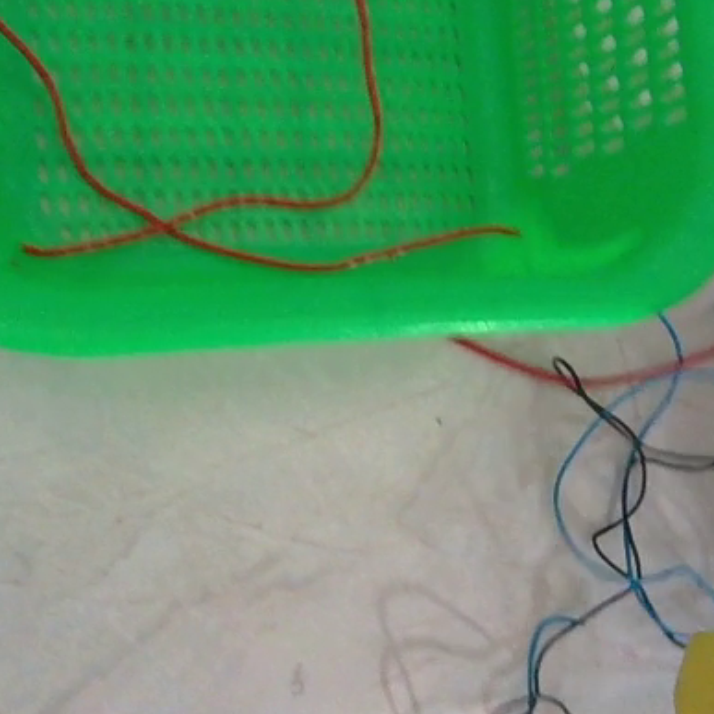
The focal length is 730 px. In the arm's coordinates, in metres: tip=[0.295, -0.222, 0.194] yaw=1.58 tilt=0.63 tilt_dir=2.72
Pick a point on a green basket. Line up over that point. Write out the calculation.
Green basket: at (572, 96)
Going straight down, the gripper lands at: (169, 550)
Gap right in the picture ≈ 0.139 m
Gap up in the picture ≈ 0.165 m
Picture right, in the arm's axes = (cos(yaw), sin(yaw)) = (cos(1.58), sin(1.58)) = (-0.009, 1.000)
Picture up, in the arm's axes = (-sin(yaw), cos(yaw)) = (-1.000, -0.009)
Move = gap right * picture right + gap up * picture up = 0.139 * (-0.009, 1.000) + 0.165 * (-1.000, -0.009) = (-0.166, 0.138) m
New position = tip + move = (0.295, -0.222) + (-0.166, 0.138) = (0.129, -0.084) m
Distance to move = sqrt((-0.166)^2 + 0.138^2) = 0.216 m
Lined up before moving (within 0.02 m)? 0.216 >= 0.02, so no
